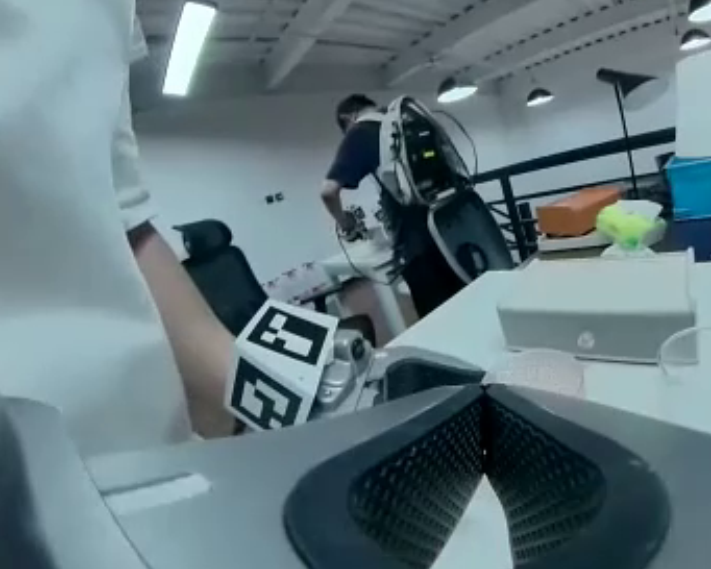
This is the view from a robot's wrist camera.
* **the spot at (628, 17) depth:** 2.3m.
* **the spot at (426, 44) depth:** 3.6m.
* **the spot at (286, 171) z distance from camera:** 4.0m.
